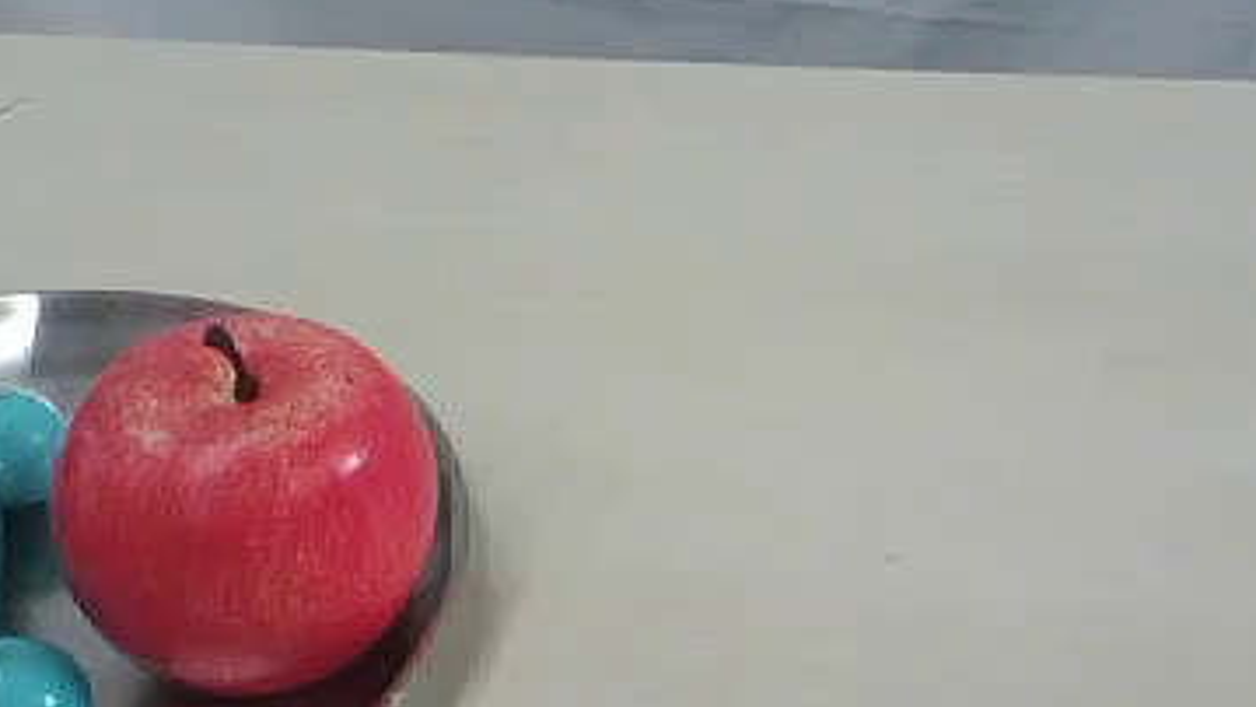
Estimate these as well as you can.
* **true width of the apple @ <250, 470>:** 7.9cm.
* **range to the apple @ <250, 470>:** 35.4cm.
